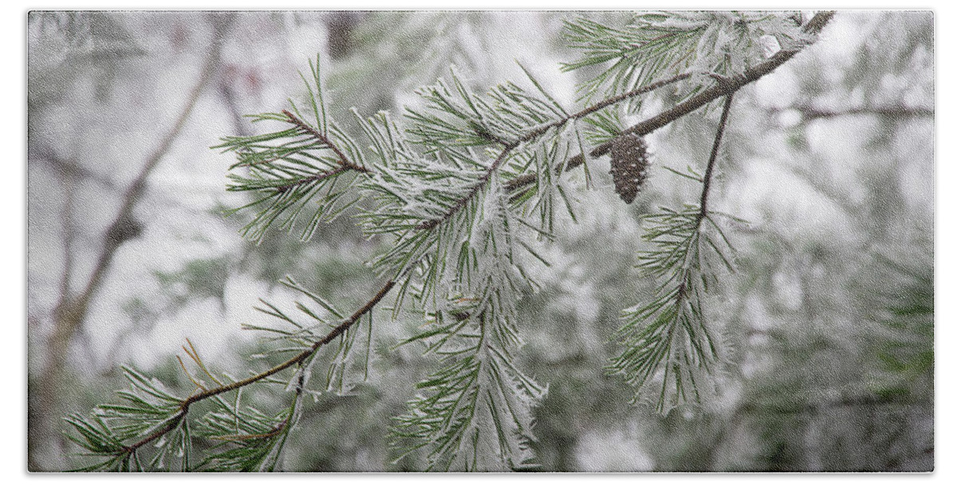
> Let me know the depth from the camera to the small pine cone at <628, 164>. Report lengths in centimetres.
76.1
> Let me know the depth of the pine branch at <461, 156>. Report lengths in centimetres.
64.6
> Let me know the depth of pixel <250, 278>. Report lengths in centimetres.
86.0
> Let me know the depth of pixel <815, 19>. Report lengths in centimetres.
85.0
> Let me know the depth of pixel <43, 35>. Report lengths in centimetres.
86.6
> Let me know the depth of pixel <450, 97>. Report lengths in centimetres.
64.4
